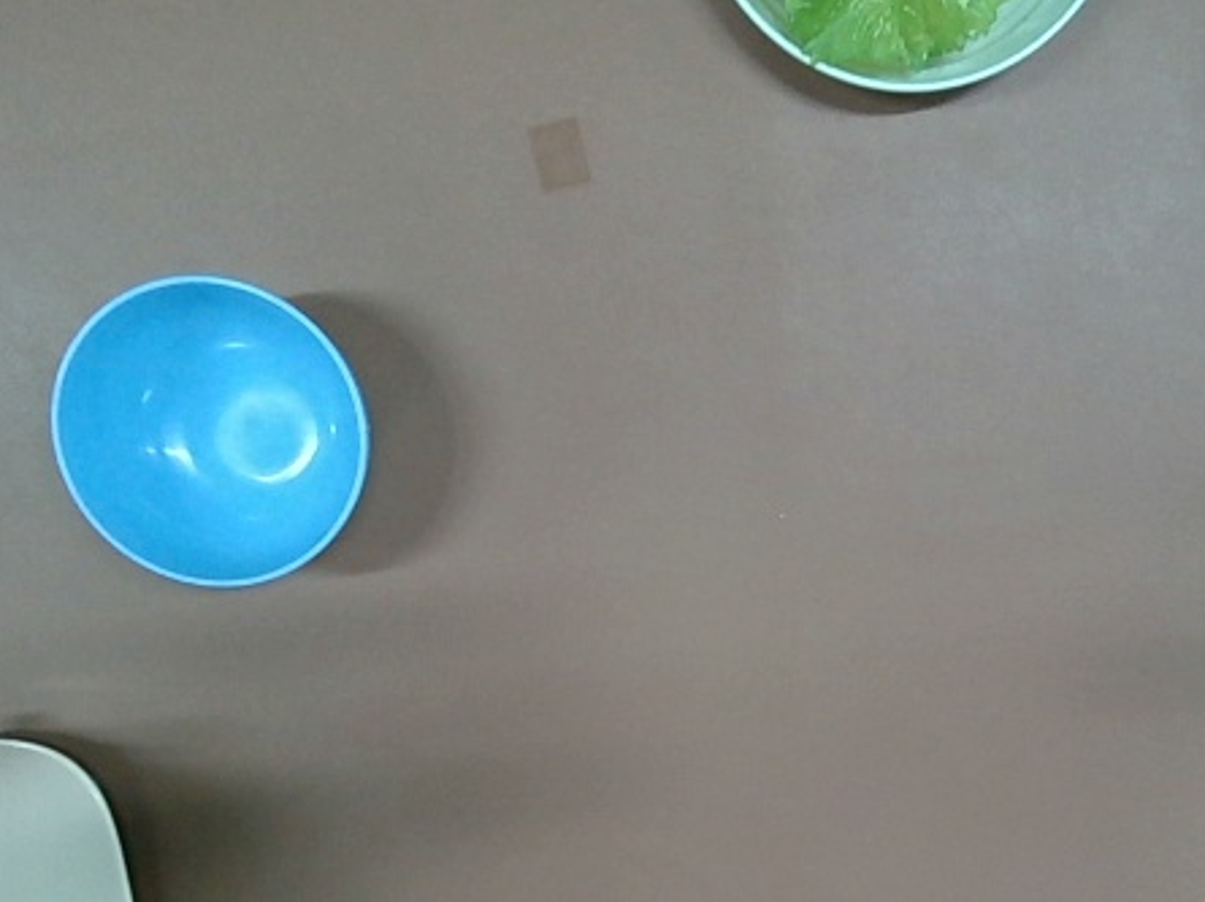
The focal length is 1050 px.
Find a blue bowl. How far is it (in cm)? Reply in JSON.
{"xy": [209, 421], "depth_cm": 49.5}
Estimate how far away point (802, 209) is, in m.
0.501
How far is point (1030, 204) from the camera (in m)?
0.505
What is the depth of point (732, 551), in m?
0.532
